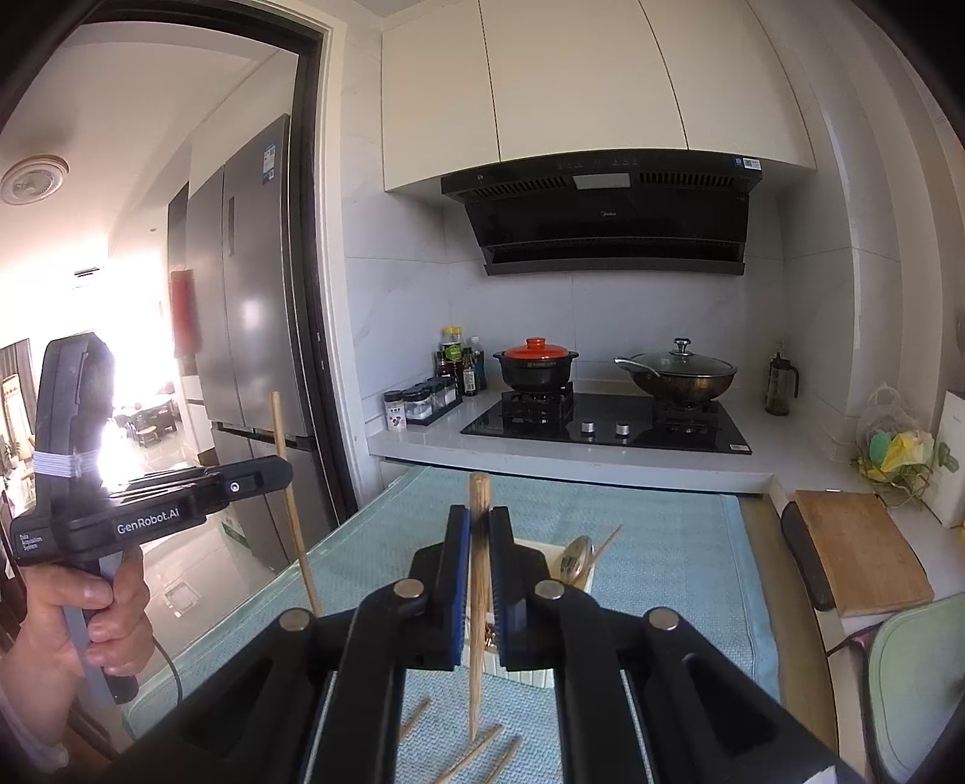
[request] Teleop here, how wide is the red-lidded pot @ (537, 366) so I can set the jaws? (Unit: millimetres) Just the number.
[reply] 217
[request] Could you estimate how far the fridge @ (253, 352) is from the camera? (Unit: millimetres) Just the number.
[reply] 1060
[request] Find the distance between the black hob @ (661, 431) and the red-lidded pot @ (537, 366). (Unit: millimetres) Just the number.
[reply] 379
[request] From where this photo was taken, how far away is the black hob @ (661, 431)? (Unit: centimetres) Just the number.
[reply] 87.2
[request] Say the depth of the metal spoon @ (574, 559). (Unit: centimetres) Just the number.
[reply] 38.8
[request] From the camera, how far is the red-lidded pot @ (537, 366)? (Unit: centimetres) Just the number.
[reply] 100.1
